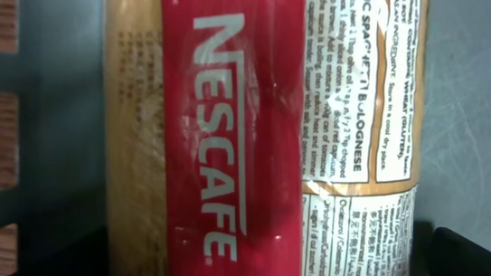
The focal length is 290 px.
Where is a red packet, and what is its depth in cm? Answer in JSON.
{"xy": [234, 15], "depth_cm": 5.5}
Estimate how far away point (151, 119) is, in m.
0.06
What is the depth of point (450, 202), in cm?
9.5
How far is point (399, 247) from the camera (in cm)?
7.1
